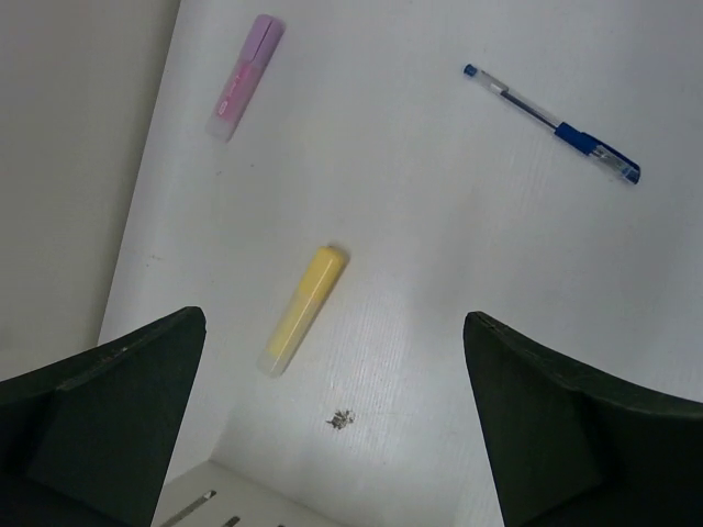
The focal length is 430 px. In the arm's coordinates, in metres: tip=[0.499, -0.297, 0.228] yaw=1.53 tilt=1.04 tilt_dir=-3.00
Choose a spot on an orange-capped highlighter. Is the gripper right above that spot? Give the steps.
Orange-capped highlighter: pixel (325, 268)
Spot straight below the gripper: (412, 323)
Gap right in the picture: about -0.065 m
Gap up in the picture: about 0.043 m
Picture right, in the arm's axes = (cos(yaw), sin(yaw)) = (cos(1.53), sin(1.53)) = (0.041, 0.999)
Picture up, in the arm's axes = (-sin(yaw), cos(yaw)) = (-0.999, 0.041)
Move = gap right * picture right + gap up * picture up = -0.065 * (0.041, 0.999) + 0.043 * (-0.999, 0.041) = (-0.046, -0.063) m
New position = tip + move = (0.499, -0.297) + (-0.046, -0.063) = (0.453, -0.360) m
Length of the move = sqrt((-0.046)^2 + (-0.063)^2) = 0.078 m
Lined up (within 0.02 m)? 0.078 >= 0.02, so no
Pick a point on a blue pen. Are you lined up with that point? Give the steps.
Blue pen: pixel (582, 142)
Spot straight below the gripper: (412, 323)
Gap right in the picture: about 0.124 m
Gap up in the picture: about 0.128 m
Picture right, in the arm's axes = (cos(yaw), sin(yaw)) = (cos(1.53), sin(1.53)) = (0.041, 0.999)
Picture up, in the arm's axes = (-sin(yaw), cos(yaw)) = (-0.999, 0.041)
Move = gap right * picture right + gap up * picture up = 0.124 * (0.041, 0.999) + 0.128 * (-0.999, 0.041) = (-0.123, 0.129) m
New position = tip + move = (0.499, -0.297) + (-0.123, 0.129) = (0.376, -0.168) m
Length of the move = sqrt((-0.123)^2 + 0.129^2) = 0.178 m
Lined up (within 0.02 m)? 0.178 >= 0.02, so no
